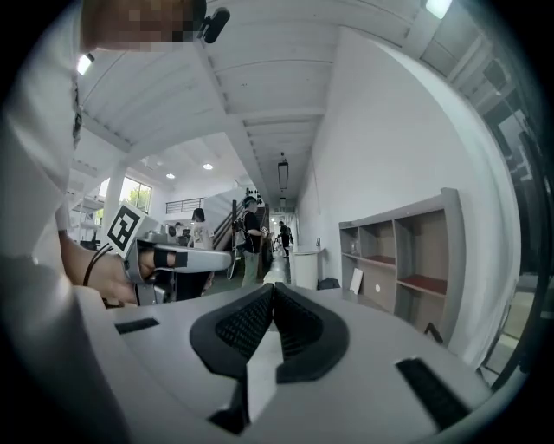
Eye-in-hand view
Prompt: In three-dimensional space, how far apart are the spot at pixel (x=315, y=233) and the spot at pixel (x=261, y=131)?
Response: 2.14 metres.

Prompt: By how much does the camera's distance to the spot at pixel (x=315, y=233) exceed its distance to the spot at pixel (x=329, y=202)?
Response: 0.84 metres.

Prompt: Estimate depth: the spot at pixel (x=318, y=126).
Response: 1.80 metres.

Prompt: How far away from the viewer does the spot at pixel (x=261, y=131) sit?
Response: 1.95 metres.

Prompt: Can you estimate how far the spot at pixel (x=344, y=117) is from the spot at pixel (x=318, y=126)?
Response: 0.98 metres.

